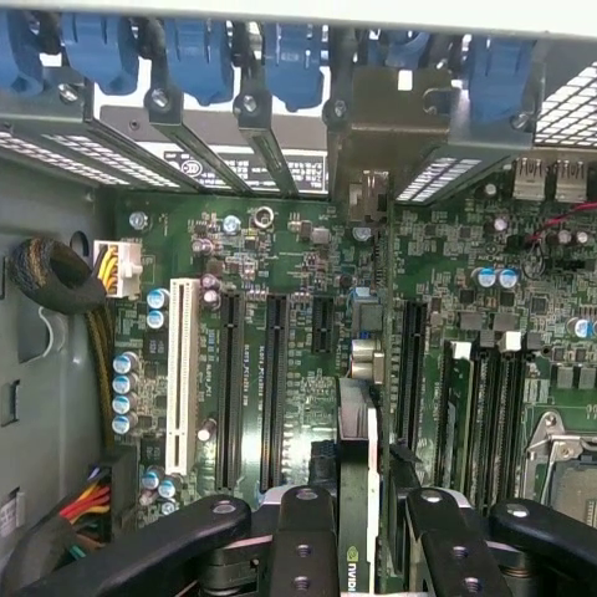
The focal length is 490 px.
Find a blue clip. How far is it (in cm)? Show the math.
Pixel: (202, 56)
Edges: (169, 65), (229, 56)
Span in the image = √((229 − 169)² + (65 − 56)²) = 61 px
Actual span ≈ 1.2 cm
Depth = focal length × actual span ÷ span in the image = 490 × 1.2 ÷ 61 = 9.6 cm
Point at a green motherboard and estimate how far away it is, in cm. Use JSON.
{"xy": [562, 311], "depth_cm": 22.4}
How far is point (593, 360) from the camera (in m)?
0.23
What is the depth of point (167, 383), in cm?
22.3
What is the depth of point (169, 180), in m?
0.19
